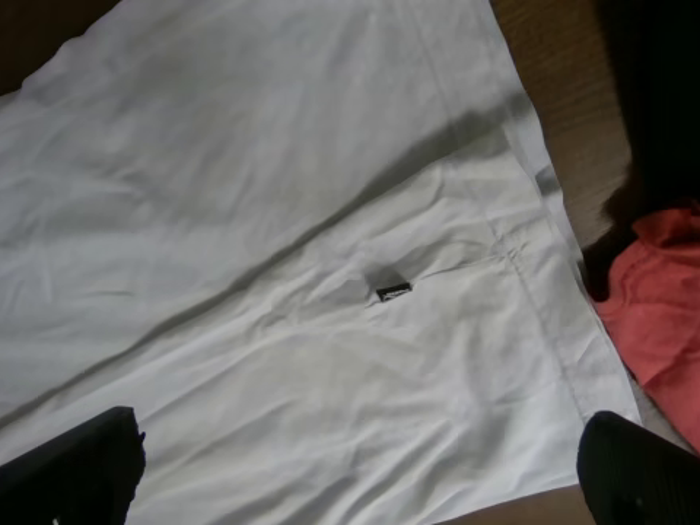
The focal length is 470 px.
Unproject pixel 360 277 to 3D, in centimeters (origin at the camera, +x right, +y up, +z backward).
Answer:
(0.6, -0.8, -23.9)

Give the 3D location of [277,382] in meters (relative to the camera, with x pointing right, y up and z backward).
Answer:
(-0.040, -0.067, -0.263)

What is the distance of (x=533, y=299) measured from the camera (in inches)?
9.24

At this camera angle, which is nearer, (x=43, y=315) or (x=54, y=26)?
(x=54, y=26)

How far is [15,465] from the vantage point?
0.07 m

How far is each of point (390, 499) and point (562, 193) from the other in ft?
0.65

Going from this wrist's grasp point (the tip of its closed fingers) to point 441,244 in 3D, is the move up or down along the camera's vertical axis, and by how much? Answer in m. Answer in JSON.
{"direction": "up", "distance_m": 0.043}

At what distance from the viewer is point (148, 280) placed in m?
0.25

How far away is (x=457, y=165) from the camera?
218 mm

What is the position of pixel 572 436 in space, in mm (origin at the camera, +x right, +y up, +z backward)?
(123, -96, -257)

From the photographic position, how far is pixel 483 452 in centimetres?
26.4

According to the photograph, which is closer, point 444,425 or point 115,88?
point 115,88

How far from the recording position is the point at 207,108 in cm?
22.2

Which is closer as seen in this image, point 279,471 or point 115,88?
point 115,88

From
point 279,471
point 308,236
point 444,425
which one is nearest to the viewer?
point 308,236

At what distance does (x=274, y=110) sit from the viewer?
0.717 feet

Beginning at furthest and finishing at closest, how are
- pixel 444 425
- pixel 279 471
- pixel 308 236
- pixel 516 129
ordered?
pixel 279 471, pixel 444 425, pixel 308 236, pixel 516 129

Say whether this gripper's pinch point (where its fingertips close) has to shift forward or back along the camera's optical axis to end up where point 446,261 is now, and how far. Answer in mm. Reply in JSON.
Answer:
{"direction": "forward", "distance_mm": 138}

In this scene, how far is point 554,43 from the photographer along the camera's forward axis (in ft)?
0.65

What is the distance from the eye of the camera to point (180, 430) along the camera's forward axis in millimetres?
280

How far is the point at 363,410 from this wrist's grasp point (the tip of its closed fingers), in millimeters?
175

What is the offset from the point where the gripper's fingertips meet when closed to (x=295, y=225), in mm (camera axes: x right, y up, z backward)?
(-29, 53, -140)

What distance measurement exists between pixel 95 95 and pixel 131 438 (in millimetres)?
190

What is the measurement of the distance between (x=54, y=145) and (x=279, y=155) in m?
0.11

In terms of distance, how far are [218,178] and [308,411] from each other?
136 millimetres

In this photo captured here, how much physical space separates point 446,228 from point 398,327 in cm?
5.7

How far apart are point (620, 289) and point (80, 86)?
0.27 m
